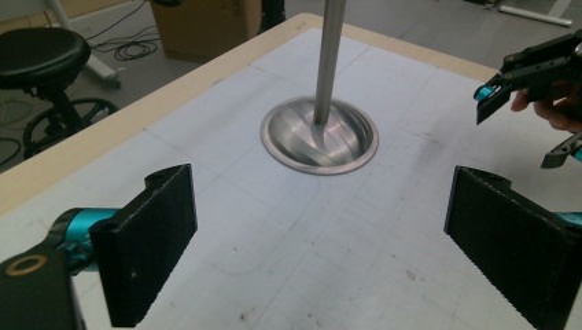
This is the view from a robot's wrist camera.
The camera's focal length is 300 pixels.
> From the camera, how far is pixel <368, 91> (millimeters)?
roughly 449 millimeters
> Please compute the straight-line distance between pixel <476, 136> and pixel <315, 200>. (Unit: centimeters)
roughly 24.5 centimeters
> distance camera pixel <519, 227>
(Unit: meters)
roughly 0.070 meters
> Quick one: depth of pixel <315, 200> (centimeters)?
roughly 30.8 centimeters
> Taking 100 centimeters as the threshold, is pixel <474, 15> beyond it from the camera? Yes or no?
yes
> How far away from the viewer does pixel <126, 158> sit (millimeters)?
roughly 335 millimeters
